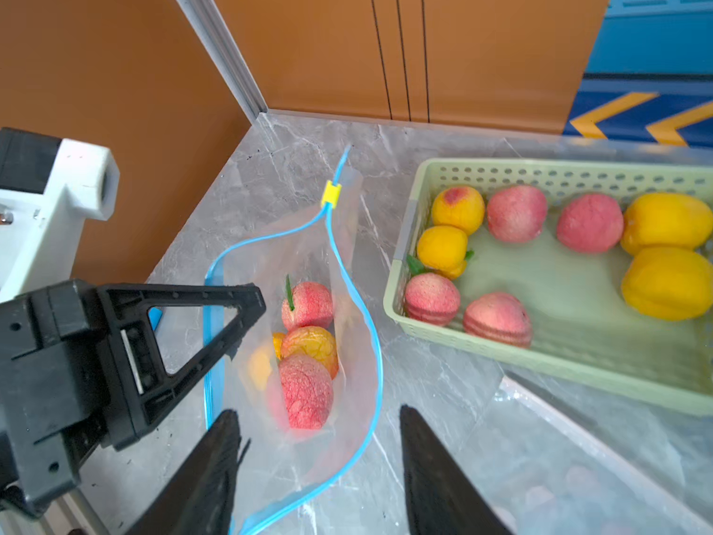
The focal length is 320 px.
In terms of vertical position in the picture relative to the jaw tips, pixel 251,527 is further down.
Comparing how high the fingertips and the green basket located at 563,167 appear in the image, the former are lower.
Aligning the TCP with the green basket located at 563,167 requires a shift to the right.
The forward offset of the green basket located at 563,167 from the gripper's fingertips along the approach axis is 294 millimeters.
